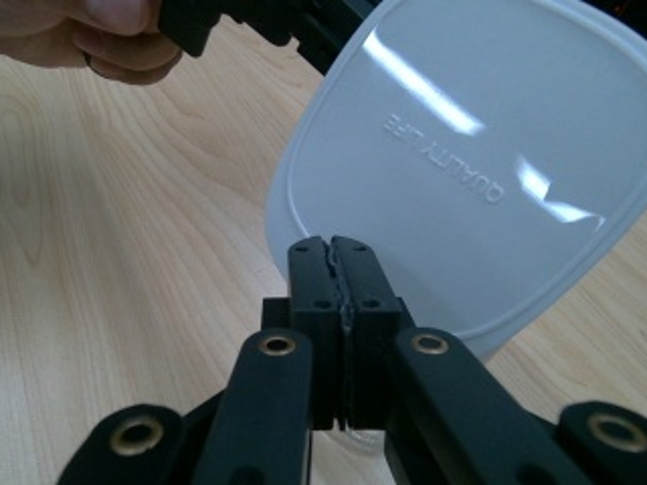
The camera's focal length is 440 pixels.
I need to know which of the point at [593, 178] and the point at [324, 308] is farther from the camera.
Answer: The point at [593, 178]
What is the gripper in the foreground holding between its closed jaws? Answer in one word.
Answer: Nothing
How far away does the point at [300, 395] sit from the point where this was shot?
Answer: 6.0 cm
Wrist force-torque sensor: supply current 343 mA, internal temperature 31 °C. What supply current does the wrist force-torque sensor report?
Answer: 343 mA
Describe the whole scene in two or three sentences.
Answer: A black gripper with its jaws closed points toward a translucent white plastic lid with rounded corners, embossed with the words "QUALITY LIFE". Part of a person's hand is visible at the top left, next to another black mechanical part. Everything is above a pale surface with a wood grain.
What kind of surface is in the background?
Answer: A light wood-grain surface
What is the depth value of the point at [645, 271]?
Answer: 29.7 cm
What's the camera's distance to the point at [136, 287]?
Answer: 22.7 cm
